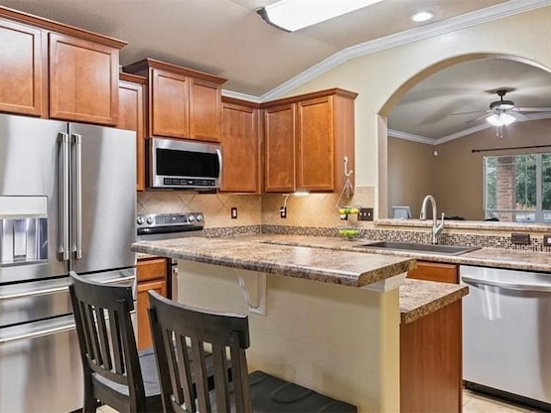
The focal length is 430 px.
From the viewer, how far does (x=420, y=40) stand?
11.7ft

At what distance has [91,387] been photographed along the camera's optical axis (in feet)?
5.33

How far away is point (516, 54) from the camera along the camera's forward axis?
3.10 meters

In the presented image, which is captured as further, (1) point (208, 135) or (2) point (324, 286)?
(1) point (208, 135)

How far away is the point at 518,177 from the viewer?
26.5ft

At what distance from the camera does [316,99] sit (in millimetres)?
3948

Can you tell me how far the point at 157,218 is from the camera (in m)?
3.71

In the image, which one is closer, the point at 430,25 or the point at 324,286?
the point at 324,286

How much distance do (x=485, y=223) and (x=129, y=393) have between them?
285cm

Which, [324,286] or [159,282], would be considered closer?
[324,286]

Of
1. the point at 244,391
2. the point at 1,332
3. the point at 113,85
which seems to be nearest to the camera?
the point at 244,391

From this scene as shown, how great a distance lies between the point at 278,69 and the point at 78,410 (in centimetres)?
319

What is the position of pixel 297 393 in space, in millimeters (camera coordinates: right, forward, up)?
(68, 1351, -584)

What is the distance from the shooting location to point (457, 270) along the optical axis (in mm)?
2821

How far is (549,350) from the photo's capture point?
8.13 ft

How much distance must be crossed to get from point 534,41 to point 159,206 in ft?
10.4

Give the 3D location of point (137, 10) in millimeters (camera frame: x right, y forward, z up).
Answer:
(-928, 2935, 1319)

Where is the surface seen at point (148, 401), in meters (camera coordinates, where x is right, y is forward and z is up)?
(-0.41, 1.40, -0.63)

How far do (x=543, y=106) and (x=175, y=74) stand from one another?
6.21 m

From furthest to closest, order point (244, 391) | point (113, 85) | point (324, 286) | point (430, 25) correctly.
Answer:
point (430, 25)
point (113, 85)
point (324, 286)
point (244, 391)

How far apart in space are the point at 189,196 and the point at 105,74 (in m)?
1.47

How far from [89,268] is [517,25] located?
3.34 m

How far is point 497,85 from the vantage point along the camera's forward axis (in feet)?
18.3
